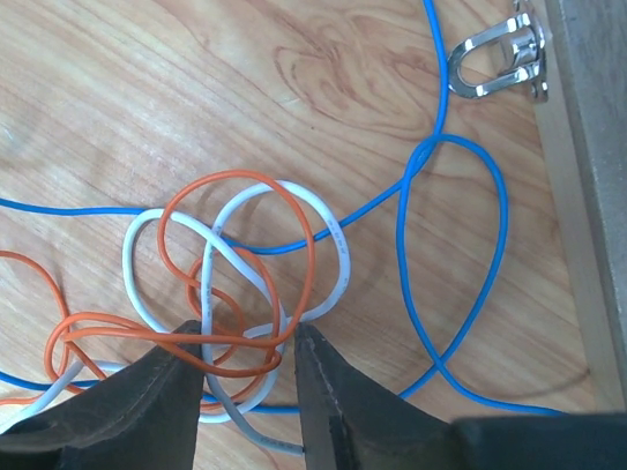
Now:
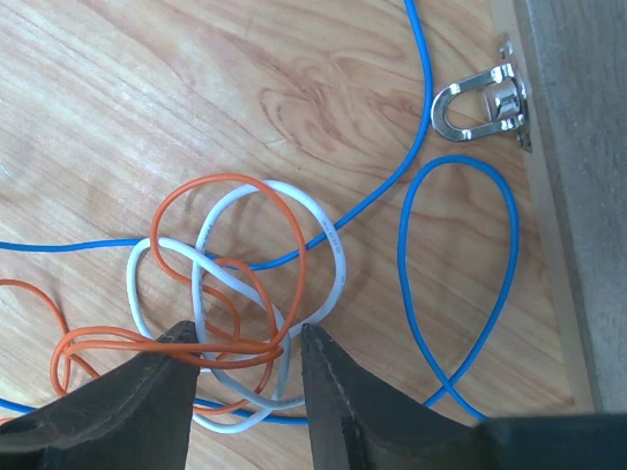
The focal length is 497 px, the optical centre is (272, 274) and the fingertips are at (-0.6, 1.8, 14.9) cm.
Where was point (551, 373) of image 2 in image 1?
[565, 337]
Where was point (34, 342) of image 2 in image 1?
[29, 318]
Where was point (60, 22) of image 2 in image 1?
out of view
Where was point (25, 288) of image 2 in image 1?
[24, 261]
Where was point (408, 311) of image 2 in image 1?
[404, 290]
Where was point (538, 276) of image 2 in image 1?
[551, 236]
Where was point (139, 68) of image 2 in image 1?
[153, 27]
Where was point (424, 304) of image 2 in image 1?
[433, 263]
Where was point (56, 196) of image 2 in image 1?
[61, 161]
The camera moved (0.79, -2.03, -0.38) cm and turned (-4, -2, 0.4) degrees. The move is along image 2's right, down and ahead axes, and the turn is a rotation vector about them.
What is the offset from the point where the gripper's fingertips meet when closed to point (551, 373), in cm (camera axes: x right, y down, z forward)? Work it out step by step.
Match in image 1: (565, 337)
Lens distortion: small
With the camera's turn undone = (565, 337) rotated by (4, 2, -0.4) degrees = (587, 301)
Shift in y = 301 − 373 = -72 px
Pixels from centre = 301 − 274 = 27 px
Depth = (focal length × move down − pixels from centre × move ahead) ÷ shift = (497 × (-2.03) − 27 × (-0.38)) ÷ (-72) = (-1008.91 − (-10.26)) ÷ (-72) = -998.65 ÷ (-72) = 13.9 cm
Right of the camera = (x − centre x) × depth ÷ focal length = (551 − 272) × 13.9 ÷ 497 = 7.8 cm
Down from the camera = (y − centre y) × depth ÷ focal length = (373 − 274) × 13.9 ÷ 497 = 2.8 cm
Offset = (right, down, depth) − fingertips = (7.8, 2.8, 13.9) − (-0.6, 1.8, 14.9) = (8.4, 1.0, -1.0) cm
If I closed now, would that point be between the fingertips? no
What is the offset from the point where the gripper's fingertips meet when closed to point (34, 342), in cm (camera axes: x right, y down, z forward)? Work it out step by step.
Match in image 1: (29, 318)
Lens distortion: small
With the camera's turn undone = (29, 318) rotated by (4, 2, -0.4) degrees = (51, 284)
Shift in y = 284 − 342 = -58 px
Pixels from centre = 284 − 274 = 10 px
Depth = (focal length × move down − pixels from centre × move ahead) ÷ shift = (497 × (-2.03) − 10 × (-0.38)) ÷ (-58) = (-1008.91 − (-3.8)) ÷ (-58) = -1005.11 ÷ (-58) = 17.3 cm
Right of the camera = (x − centre x) × depth ÷ focal length = (34 − 272) × 17.3 ÷ 497 = -8.3 cm
Down from the camera = (y − centre y) × depth ÷ focal length = (342 − 274) × 17.3 ÷ 497 = 2.4 cm
Offset = (right, down, depth) − fingertips = (-8.3, 2.4, 17.3) − (-0.6, 1.8, 14.9) = (-7.7, 0.6, 2.4) cm
If I closed now, would that point be between the fingertips? no
